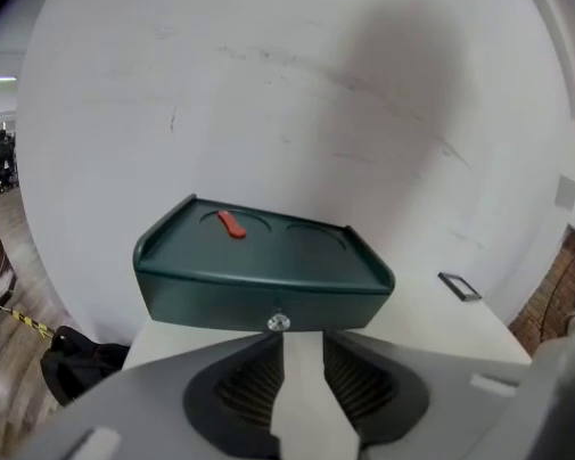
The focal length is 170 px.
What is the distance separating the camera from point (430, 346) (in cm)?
16.3

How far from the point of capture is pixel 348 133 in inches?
8.76

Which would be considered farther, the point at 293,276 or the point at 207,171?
the point at 207,171

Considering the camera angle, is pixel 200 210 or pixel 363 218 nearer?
pixel 200 210

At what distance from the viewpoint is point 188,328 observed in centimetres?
13.7

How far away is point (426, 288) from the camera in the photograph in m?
0.305

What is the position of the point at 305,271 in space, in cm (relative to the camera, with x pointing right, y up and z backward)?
(1.6, -3.8, -15.2)

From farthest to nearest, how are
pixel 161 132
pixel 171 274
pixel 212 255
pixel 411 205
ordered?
1. pixel 411 205
2. pixel 161 132
3. pixel 212 255
4. pixel 171 274

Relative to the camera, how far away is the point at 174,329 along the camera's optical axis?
0.430 ft

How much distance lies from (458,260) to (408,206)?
32.1cm

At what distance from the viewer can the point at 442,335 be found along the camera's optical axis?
0.608 feet

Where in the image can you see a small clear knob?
[277,322]

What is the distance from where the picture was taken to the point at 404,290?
10.86 inches

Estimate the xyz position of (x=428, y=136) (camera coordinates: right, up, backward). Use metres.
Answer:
(0.235, 0.170, -0.224)

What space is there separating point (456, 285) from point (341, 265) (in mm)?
456

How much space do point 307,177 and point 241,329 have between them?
21.2cm

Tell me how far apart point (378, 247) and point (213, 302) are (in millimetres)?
303

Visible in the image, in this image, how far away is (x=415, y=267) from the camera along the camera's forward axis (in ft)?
1.138
